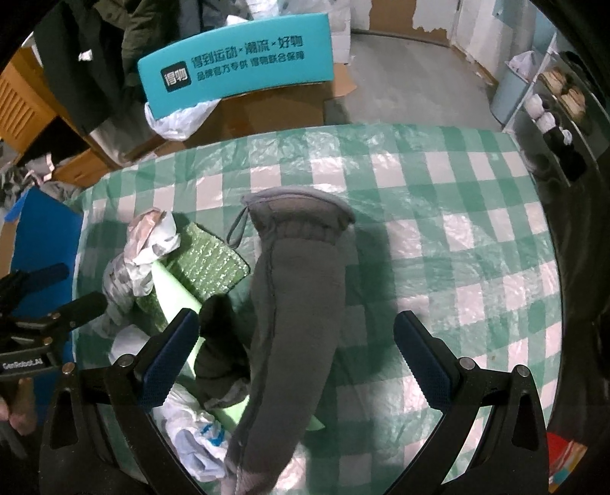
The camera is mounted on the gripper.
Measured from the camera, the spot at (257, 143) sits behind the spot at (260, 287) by 9.6 cm.
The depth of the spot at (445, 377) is 5.7 cm.
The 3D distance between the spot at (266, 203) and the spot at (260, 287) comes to 4.9 cm.
